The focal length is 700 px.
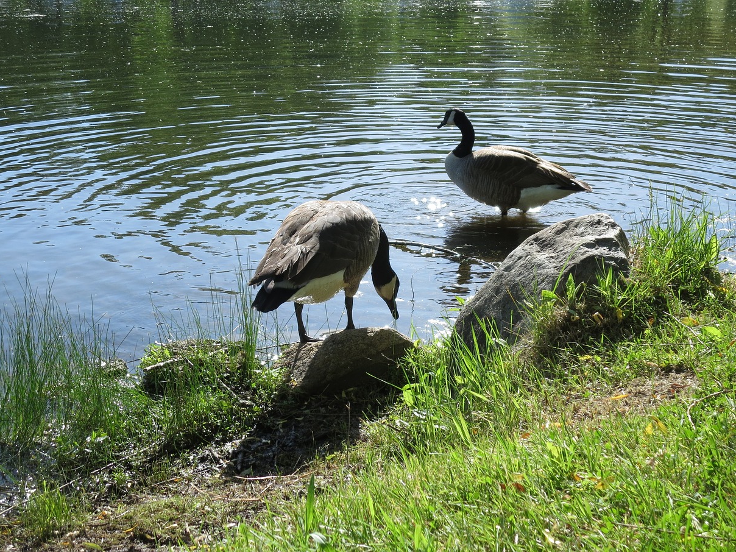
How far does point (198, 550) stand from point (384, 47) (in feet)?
77.6

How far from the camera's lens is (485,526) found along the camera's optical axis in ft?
9.03

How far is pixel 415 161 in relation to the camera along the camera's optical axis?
12.3 metres

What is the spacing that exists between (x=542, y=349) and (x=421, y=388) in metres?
0.87

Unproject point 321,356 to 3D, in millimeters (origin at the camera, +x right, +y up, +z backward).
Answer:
(-362, -623, -5418)

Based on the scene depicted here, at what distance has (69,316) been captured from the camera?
682 cm

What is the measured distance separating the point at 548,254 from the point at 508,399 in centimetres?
162

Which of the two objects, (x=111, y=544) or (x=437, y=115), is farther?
(x=437, y=115)

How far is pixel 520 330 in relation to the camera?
5031 millimetres

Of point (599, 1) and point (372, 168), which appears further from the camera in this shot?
point (599, 1)

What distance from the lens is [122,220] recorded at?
9.73m

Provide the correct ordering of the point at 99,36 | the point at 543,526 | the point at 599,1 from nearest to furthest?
the point at 543,526 → the point at 99,36 → the point at 599,1

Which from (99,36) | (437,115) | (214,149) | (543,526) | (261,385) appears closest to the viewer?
(543,526)

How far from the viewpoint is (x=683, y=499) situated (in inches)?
104

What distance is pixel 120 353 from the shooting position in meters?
6.45

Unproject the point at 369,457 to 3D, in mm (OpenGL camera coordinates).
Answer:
(9, -1086, -4176)

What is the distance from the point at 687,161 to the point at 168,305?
8.63m

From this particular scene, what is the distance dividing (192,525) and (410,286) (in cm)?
438

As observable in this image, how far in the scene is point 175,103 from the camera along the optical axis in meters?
16.8

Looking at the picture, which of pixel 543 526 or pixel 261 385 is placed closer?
pixel 543 526

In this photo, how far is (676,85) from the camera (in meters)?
17.5

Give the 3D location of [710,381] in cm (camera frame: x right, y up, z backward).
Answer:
(182, -56, -371)

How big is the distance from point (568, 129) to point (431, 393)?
34.8 feet
